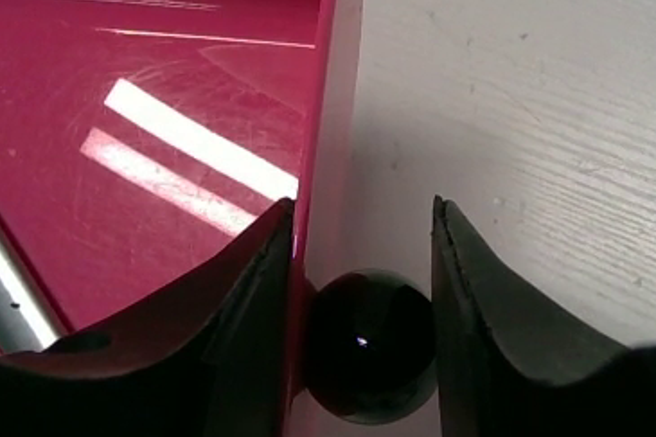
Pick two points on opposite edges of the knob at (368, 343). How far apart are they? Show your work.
Physical span: about 2.8 cm
Opposite edges: (368, 272), (368, 423)
Apparent span = 423 - 272 = 151 px
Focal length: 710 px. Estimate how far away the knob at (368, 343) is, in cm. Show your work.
Depth = focal length * physical span / apparent span = 710 * 2.8 / 151 = 13.2 cm
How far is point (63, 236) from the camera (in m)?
0.167
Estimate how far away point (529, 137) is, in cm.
24.7
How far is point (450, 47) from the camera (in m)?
0.265
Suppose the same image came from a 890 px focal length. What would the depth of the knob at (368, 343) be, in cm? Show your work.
Depth = focal length * physical span / apparent span = 890 * 2.8 / 151 = 16.5 cm
